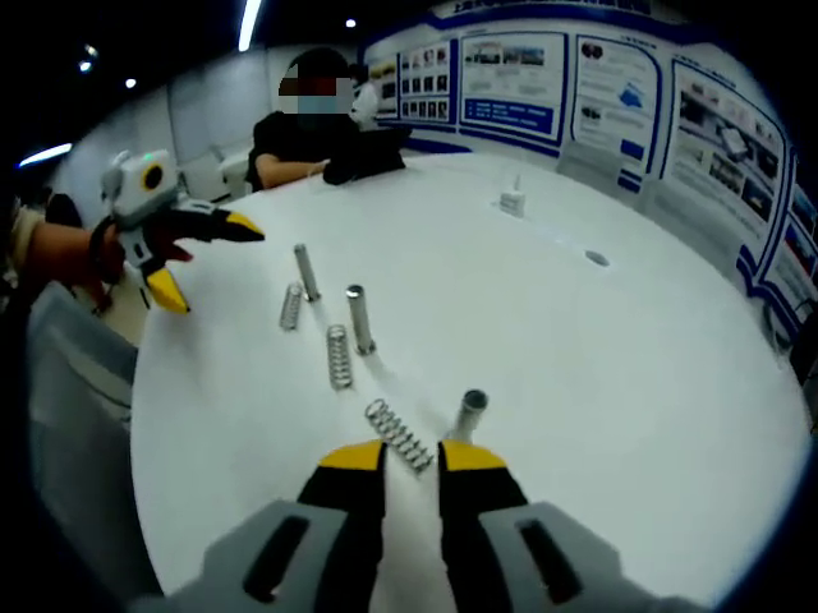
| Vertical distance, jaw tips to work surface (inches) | 1.2 |
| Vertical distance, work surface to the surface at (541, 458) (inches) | 0.0 |
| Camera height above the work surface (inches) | 6.3 |
